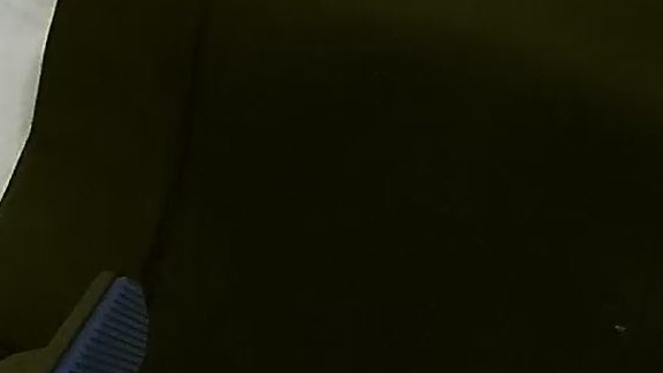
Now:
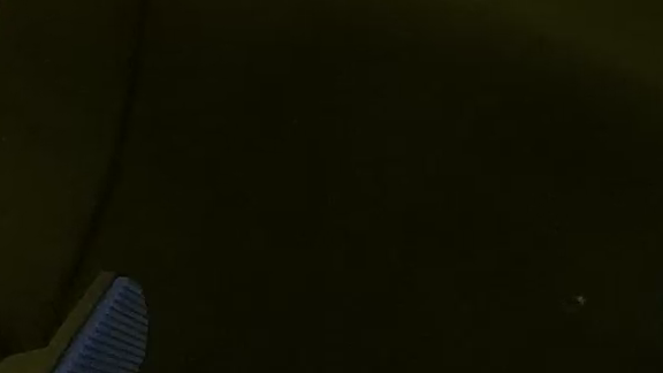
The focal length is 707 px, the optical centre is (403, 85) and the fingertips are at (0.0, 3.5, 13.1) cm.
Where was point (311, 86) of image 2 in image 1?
[357, 128]
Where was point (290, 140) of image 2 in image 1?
[338, 180]
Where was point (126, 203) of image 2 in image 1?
[180, 240]
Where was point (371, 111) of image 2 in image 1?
[415, 151]
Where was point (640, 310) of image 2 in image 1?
[646, 315]
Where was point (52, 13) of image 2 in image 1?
[105, 54]
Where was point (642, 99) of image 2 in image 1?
out of view
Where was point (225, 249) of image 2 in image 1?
[275, 284]
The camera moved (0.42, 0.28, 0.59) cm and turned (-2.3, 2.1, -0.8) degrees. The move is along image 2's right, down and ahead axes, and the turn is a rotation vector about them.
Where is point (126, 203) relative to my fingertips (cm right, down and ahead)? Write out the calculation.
Same point in image 1: (180, 240)
Lens distortion: too large to triangulate
Estimated depth ~ 14.1 cm
Right of the camera ~ -5.9 cm
Down from the camera ~ 2.5 cm
From the fingertips = (right, down, depth) - fingertips = (-5.9, 2.5, 14.1) - (0.0, 3.5, 13.1) = (-5.9, -1.0, 1.0) cm
Between the fingers? no
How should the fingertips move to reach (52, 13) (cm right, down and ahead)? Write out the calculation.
Same point in image 1: (105, 54)
Lens distortion: too large to triangulate
Estimated depth ~ 15.6 cm
Right of the camera ~ -8.5 cm
Down from the camera ~ -1.8 cm
From the fingertips = (right, down, depth) - fingertips = (-8.5, -1.8, 15.6) - (0.0, 3.5, 13.1) = (-8.5, -5.3, 2.5) cm
Between the fingers? no
